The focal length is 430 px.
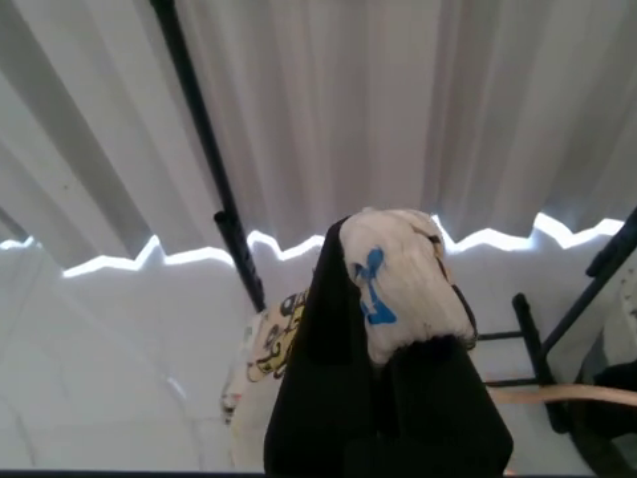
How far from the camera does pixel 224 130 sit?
3.835 ft

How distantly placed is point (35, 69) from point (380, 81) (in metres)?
0.81

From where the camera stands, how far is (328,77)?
3.415 ft

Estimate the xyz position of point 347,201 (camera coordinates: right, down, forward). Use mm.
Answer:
(91, -119, 1364)

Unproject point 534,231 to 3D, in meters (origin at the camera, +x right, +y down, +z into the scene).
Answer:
(0.742, -0.025, 1.472)

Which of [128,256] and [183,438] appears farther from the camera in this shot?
[128,256]

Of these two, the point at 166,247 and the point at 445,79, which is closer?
the point at 445,79

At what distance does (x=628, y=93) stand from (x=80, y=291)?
5.624ft

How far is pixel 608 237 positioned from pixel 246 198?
121.9 centimetres

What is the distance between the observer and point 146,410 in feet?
4.05

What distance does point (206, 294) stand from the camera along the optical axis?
56.40 inches

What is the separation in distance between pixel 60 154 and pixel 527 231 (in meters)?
1.42

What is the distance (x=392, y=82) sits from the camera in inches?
41.53

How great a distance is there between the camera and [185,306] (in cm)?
141.3

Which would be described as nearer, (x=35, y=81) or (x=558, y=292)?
(x=35, y=81)

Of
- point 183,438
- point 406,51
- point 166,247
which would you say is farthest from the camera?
point 166,247

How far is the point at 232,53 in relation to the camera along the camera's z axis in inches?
39.26

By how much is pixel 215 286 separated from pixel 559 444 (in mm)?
1094

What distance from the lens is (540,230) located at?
1.47m

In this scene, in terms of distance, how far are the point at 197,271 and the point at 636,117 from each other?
4.468 feet

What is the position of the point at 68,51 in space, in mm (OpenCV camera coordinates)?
(-553, -416, 955)

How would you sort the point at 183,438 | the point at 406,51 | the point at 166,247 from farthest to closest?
the point at 166,247 > the point at 183,438 > the point at 406,51

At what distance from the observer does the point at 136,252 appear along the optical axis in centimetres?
150.3
